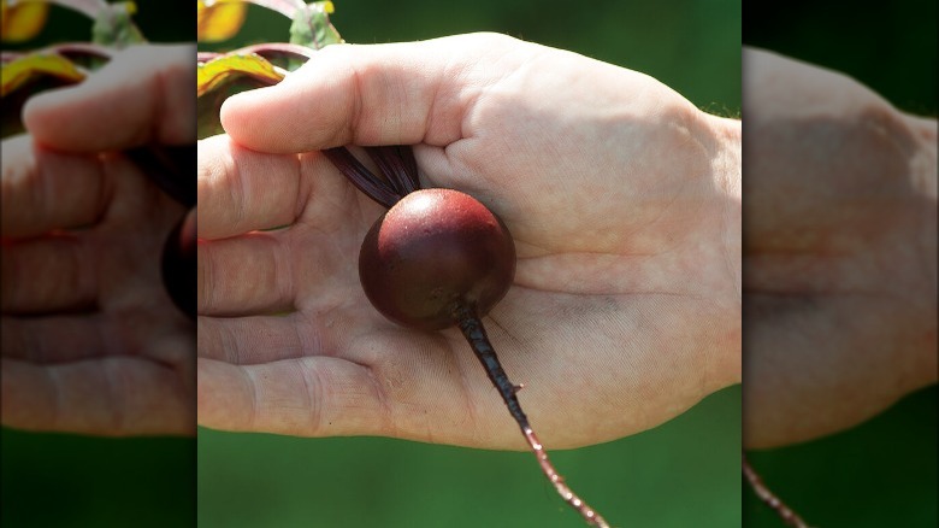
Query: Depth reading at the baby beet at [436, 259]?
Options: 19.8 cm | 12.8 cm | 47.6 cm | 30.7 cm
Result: 30.7 cm
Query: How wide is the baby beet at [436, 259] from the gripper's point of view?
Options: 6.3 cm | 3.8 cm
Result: 3.8 cm
